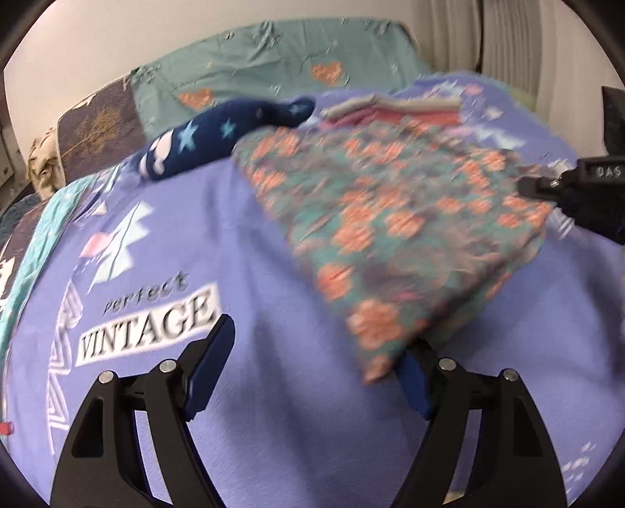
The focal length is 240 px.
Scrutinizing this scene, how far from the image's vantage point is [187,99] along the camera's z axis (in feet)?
2.508

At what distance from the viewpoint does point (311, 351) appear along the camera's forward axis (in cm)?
11.5

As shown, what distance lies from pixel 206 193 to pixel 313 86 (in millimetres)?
909

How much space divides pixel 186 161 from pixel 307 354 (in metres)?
0.380

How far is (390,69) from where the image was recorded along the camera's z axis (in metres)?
0.872

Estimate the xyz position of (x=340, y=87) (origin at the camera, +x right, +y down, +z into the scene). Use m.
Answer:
(0.142, -0.745, 0.889)

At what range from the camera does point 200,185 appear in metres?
0.281

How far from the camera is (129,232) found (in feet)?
0.789

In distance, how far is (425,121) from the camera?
13.36 inches

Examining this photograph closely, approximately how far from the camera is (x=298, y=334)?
0.124 metres

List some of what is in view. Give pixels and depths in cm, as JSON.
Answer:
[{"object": "purple printed bedspread", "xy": [242, 250], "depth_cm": 18.0}]

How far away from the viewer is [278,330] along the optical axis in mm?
128

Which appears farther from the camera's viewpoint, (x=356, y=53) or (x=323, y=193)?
(x=356, y=53)

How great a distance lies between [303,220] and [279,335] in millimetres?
68

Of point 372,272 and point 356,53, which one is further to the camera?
point 356,53

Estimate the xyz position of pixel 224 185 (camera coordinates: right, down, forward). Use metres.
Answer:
(-0.099, -0.080, 0.264)

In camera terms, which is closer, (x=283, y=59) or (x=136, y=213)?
(x=136, y=213)

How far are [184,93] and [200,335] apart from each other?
106.4 centimetres
